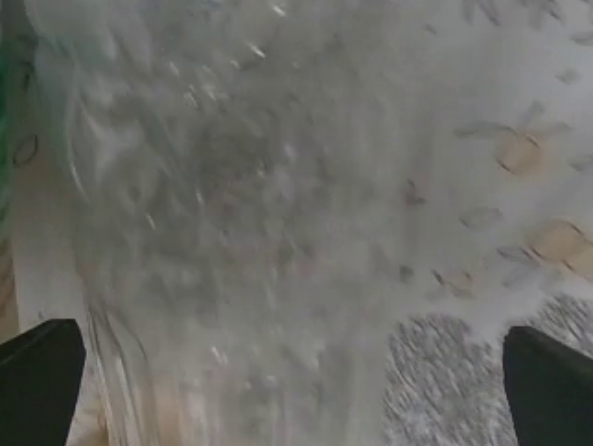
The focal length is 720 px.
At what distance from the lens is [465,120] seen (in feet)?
0.503

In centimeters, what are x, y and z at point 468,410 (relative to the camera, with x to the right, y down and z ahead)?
(4.7, 5.2, 19.7)

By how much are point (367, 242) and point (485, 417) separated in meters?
0.064

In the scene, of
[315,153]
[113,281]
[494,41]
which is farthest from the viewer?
[113,281]

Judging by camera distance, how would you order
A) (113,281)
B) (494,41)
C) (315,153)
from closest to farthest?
(494,41), (315,153), (113,281)

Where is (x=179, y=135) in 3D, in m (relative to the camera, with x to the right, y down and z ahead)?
(-0.027, -0.020, 0.166)

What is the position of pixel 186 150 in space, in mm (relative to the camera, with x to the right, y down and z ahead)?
(-25, -17, 167)

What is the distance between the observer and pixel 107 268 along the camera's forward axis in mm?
184

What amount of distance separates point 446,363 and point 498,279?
31 mm

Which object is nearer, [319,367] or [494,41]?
[494,41]

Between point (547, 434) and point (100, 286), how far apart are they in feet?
0.378

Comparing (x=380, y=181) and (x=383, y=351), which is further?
(x=383, y=351)

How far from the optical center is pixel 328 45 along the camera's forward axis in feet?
0.495

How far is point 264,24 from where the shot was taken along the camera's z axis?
151 millimetres

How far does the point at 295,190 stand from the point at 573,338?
0.078m

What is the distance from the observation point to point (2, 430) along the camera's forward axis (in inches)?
4.50

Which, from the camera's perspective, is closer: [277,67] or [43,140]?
[277,67]

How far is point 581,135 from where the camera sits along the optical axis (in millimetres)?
150

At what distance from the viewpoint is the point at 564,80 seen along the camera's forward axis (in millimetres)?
145

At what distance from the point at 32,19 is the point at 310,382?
0.113 m

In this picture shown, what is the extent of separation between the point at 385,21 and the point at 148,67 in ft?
0.174

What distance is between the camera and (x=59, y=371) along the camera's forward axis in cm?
13.9

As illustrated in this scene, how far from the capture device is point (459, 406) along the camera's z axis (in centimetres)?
19.7
